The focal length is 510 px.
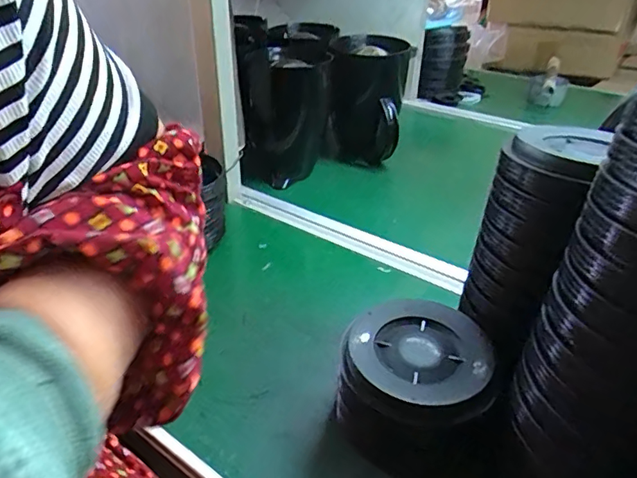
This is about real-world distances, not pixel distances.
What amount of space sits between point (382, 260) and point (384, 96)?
297mm

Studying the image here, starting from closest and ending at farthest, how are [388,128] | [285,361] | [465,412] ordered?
1. [465,412]
2. [285,361]
3. [388,128]

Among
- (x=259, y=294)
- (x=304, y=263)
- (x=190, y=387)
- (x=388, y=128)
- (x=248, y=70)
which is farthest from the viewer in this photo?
(x=388, y=128)

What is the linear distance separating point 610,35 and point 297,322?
1.52 metres

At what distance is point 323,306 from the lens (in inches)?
22.76

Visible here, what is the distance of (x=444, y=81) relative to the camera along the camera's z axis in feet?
3.83

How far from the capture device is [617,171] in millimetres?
286

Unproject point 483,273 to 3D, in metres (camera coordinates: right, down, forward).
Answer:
(0.137, 0.029, 0.436)

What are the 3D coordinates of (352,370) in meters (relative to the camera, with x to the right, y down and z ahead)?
(0.026, 0.100, 0.393)

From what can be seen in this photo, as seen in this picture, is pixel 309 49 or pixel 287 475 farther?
pixel 309 49

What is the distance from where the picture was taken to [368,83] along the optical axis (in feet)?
2.65

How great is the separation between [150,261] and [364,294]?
0.41 metres

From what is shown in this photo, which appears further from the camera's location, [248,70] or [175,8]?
[248,70]

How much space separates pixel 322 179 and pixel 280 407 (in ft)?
1.78

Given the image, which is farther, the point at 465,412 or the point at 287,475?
the point at 287,475

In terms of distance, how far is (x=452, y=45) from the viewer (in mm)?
1136

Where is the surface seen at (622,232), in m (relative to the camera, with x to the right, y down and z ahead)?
(0.159, -0.004, 0.277)

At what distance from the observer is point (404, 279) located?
2.010 ft

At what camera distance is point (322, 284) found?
616 mm

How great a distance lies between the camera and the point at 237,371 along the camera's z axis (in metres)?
0.49

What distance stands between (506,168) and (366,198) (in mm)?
509

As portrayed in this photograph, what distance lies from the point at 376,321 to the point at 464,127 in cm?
73.9

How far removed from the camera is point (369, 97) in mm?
826
